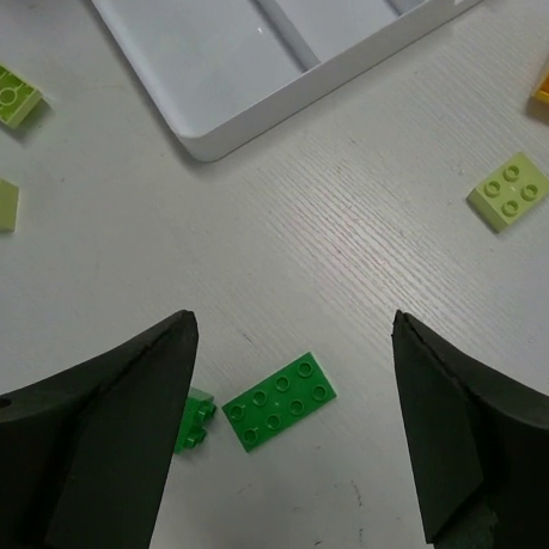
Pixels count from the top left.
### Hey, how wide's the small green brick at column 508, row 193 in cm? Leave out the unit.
3.1

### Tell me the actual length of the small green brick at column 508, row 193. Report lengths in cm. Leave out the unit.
4.4

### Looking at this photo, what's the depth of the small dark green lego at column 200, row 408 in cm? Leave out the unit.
26.7

